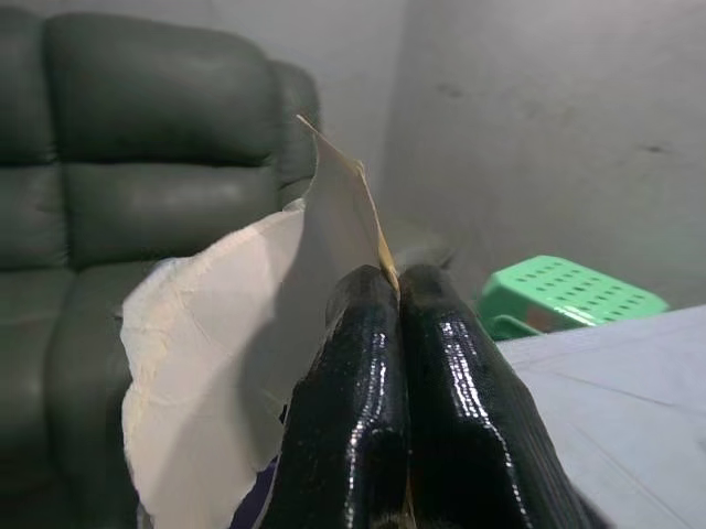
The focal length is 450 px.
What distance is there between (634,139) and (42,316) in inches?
48.78

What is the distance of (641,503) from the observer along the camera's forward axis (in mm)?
197

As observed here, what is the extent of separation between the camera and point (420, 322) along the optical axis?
7.2cm

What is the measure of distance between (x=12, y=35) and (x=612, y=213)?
1.350m

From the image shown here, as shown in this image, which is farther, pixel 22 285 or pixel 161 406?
pixel 22 285

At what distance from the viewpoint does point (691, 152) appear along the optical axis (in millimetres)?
836

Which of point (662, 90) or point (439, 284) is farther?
point (662, 90)

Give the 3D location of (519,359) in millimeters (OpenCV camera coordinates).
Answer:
(106, 63, 282)

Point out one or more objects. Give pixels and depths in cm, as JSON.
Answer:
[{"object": "crumpled white paper sheet", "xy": [237, 331], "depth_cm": 12.9}]

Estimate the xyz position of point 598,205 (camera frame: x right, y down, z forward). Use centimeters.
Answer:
(55.4, -12.4, 99.1)

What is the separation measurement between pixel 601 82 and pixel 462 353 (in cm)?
112.5

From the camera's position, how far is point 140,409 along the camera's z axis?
0.392ft

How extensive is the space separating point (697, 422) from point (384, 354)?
0.281 m

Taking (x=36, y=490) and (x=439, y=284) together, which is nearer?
(x=439, y=284)

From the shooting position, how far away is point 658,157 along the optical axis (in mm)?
881

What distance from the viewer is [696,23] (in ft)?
2.706

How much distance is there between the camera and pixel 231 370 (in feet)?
0.415

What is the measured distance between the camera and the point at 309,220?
141 millimetres
